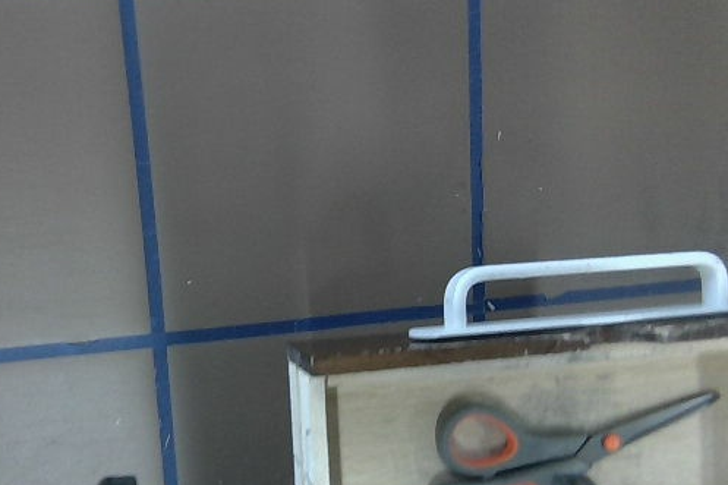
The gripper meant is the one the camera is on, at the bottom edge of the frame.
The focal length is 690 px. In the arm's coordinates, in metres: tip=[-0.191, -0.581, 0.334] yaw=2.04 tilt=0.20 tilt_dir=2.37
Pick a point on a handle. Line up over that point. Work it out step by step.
Handle: at (714, 276)
Spot straight below the gripper: (234, 304)
Gap right in the picture ≈ 0.258 m
Gap up in the picture ≈ 0.023 m
Picture right, in the arm's axes = (cos(yaw), sin(yaw)) = (cos(2.04), sin(2.04)) = (-0.452, 0.892)
Picture up, in the arm's axes = (-sin(yaw), cos(yaw)) = (-0.892, -0.452)
Move = gap right · picture right + gap up · picture up = 0.258 · (-0.452, 0.892) + 0.023 · (-0.892, -0.452) = (-0.137, 0.220) m
Target = tip + move = (-0.191, -0.581) + (-0.137, 0.220) = (-0.328, -0.361) m
Distance to move = √((-0.137)² + 0.220²) = 0.259 m
Lined up before the move (within 0.02 m)? 0.259 ≥ 0.02, so no
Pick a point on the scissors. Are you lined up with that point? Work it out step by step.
Scissors: at (511, 462)
Spot straight below the gripper: (234, 304)
Gap right in the picture ≈ 0.148 m
Gap up in the picture ≈ -0.083 m
Picture right, in the arm's axes = (cos(yaw), sin(yaw)) = (cos(2.04), sin(2.04)) = (-0.452, 0.892)
Picture up, in the arm's axes = (-sin(yaw), cos(yaw)) = (-0.892, -0.452)
Move = gap right · picture right + gap up · picture up = 0.148 · (-0.452, 0.892) + (-0.083) · (-0.892, -0.452) = (0.007, 0.170) m
Target = tip + move = (-0.191, -0.581) + (0.007, 0.170) = (-0.184, -0.411) m
Distance to move = √(0.007² + 0.170²) = 0.170 m
Lined up (within 0.02 m)? 0.170 ≥ 0.02, so no
